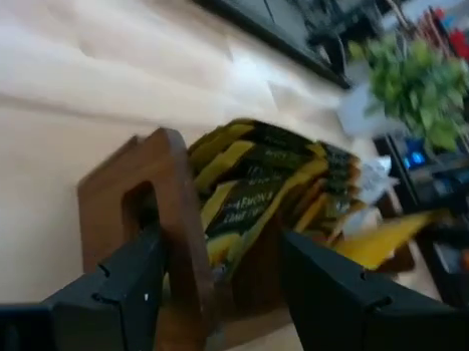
Lining my fingers up with the tray at (171, 217) takes a sideways move of 1.7 cm left.
From where the picture was taken, the tray at (171, 217) is about 9.9 cm away.
